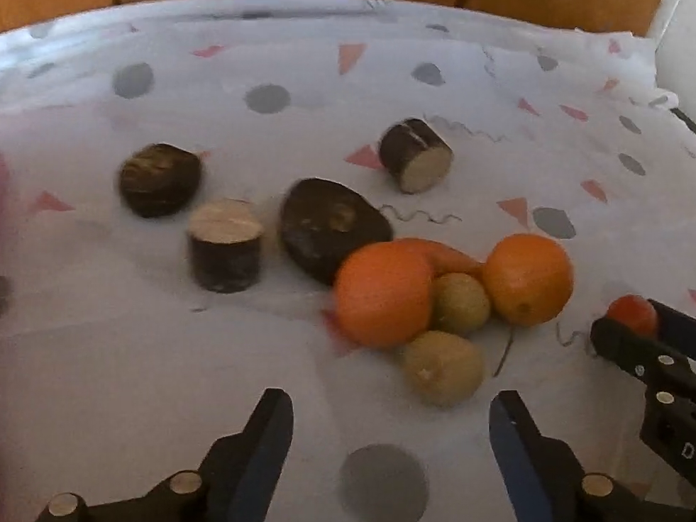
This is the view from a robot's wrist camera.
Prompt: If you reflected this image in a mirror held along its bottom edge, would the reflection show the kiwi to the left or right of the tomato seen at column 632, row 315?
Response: left

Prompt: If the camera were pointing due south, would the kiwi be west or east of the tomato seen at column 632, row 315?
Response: east

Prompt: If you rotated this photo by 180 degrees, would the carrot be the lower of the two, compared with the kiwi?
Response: yes

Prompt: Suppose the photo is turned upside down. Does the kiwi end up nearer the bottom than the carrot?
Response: no

